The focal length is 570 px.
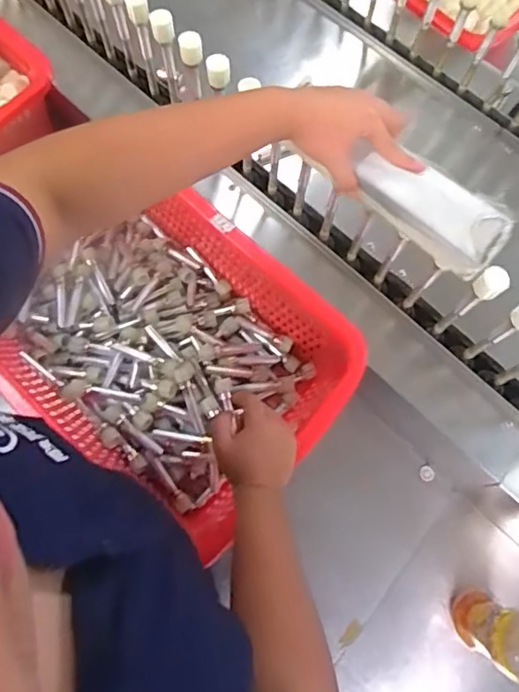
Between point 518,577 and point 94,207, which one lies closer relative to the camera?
point 94,207

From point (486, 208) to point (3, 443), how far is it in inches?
17.43

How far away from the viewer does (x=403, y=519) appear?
0.859 metres

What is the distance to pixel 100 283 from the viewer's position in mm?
866

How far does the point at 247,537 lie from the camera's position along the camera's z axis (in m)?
0.629

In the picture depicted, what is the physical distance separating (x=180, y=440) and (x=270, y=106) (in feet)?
1.628

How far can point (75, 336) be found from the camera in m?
0.846

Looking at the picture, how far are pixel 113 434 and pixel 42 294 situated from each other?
23.3 cm

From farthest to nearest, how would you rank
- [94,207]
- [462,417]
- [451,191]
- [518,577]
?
[518,577], [462,417], [451,191], [94,207]

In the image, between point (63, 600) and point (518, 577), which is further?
point (518, 577)

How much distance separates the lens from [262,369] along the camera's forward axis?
87.6 centimetres

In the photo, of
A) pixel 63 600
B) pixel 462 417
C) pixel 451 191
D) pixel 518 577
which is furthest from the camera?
pixel 518 577

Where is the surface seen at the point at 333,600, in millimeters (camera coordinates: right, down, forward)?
(102, 311, 841)

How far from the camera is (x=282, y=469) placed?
0.675 meters

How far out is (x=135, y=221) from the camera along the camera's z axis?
91.0 cm

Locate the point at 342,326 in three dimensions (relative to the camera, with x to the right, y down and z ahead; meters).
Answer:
(0.110, -0.037, 0.740)

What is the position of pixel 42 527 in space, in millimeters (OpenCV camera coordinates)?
(-105, 81, 318)

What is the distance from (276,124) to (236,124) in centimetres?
3.8

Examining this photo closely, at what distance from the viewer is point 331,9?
2.821ft

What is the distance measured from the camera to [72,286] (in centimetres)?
85.4

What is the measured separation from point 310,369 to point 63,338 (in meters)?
0.360

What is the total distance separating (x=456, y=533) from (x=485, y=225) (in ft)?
1.678

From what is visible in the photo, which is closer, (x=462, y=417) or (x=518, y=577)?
(x=462, y=417)
